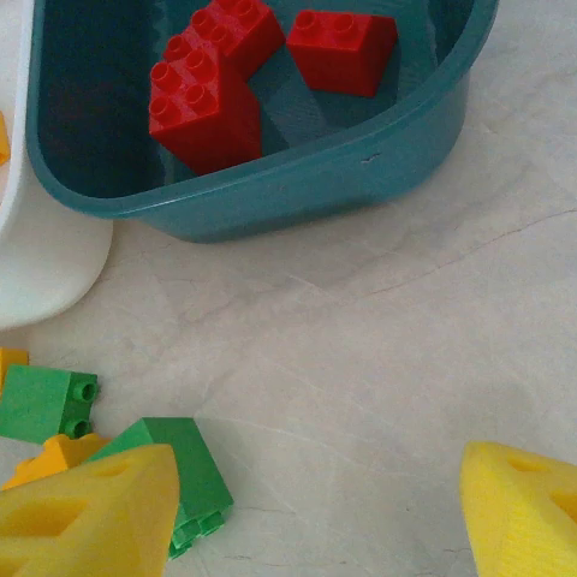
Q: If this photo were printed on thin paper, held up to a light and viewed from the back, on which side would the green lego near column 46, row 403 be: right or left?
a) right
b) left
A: a) right
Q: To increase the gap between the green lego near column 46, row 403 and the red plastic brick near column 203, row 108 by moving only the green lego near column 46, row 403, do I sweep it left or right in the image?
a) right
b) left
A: b) left
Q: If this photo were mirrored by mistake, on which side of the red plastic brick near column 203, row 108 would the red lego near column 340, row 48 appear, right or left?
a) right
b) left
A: b) left
